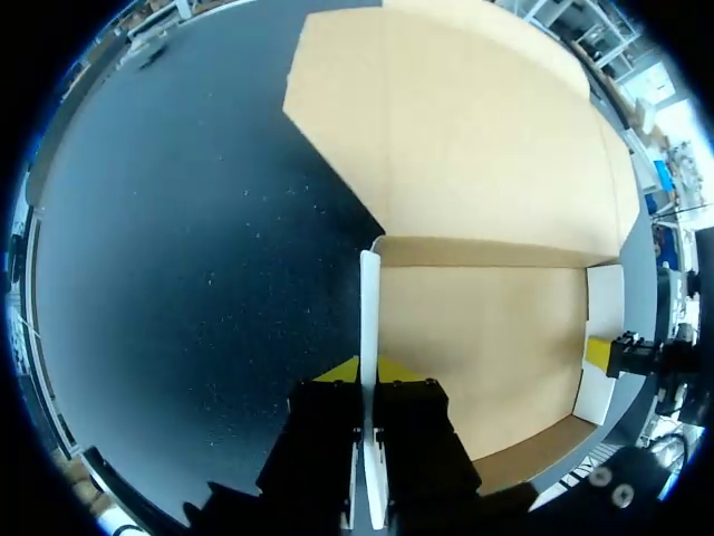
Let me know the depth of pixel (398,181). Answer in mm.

About 119 millimetres.

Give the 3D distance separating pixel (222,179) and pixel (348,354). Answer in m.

That's roughly 0.121 metres.

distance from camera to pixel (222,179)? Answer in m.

Roughly 0.109 metres.

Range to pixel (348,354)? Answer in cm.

Looks like 11.0 centimetres.

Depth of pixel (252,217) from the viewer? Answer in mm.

That's 110 millimetres.

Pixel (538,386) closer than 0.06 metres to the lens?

No

